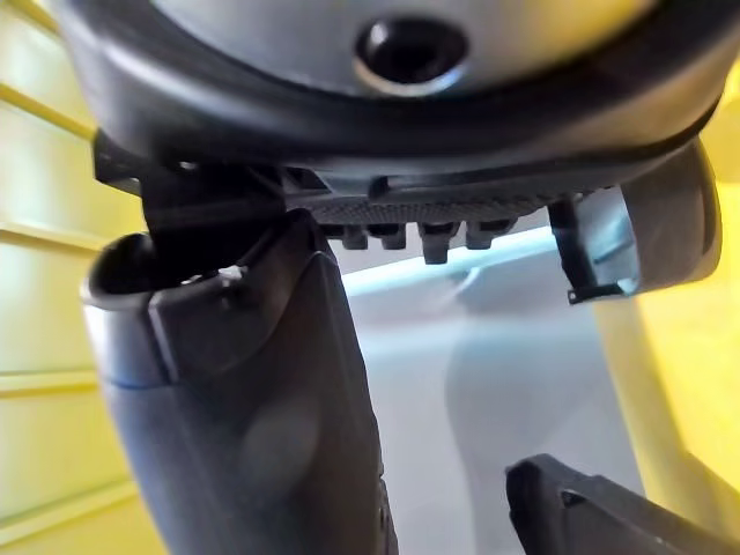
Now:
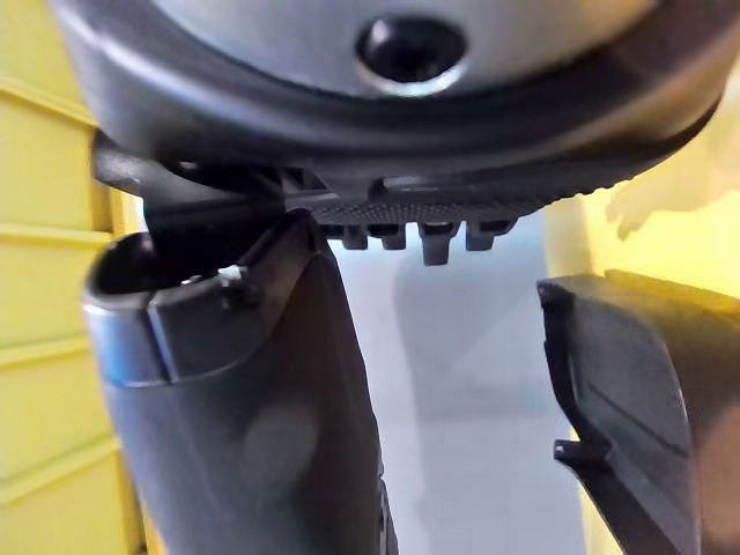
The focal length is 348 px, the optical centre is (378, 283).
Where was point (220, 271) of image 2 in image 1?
on the gripper
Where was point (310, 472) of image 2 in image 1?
on the gripper
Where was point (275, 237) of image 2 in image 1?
on the gripper
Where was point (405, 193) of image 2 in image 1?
on the gripper
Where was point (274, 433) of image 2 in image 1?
on the gripper
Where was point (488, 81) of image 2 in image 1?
on the gripper
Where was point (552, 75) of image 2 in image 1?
on the gripper
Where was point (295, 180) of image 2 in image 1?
on the gripper
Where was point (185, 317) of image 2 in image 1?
on the gripper
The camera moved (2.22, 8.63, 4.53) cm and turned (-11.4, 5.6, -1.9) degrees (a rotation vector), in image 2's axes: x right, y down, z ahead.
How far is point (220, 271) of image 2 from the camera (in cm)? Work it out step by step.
In image 1: it moves with the camera, so can't triangulate
Depth ≈ 5.2 cm
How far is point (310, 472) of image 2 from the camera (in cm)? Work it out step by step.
In image 1: it moves with the camera, so can't triangulate
Depth ≈ 6.7 cm
